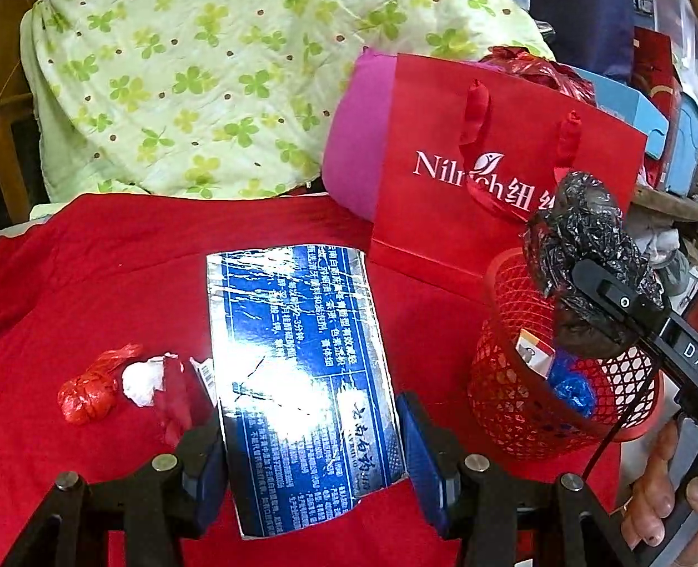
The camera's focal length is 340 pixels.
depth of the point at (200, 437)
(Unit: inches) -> 3.1 inches.
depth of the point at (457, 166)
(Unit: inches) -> 17.0 inches.
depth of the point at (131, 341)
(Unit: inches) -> 15.5 inches.
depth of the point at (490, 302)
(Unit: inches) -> 10.9 inches.
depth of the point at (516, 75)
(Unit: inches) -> 17.0 inches.
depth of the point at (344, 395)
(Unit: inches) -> 3.6 inches.
